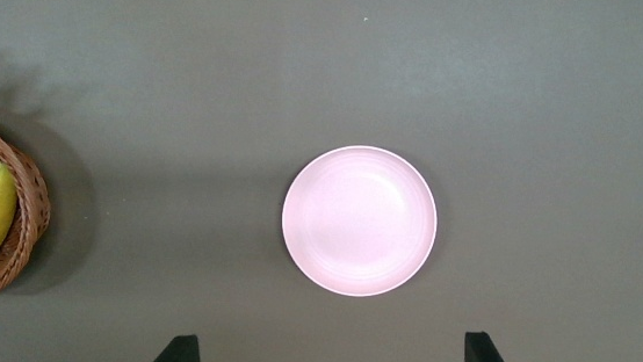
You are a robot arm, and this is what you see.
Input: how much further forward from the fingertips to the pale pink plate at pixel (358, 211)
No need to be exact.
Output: 17 inches
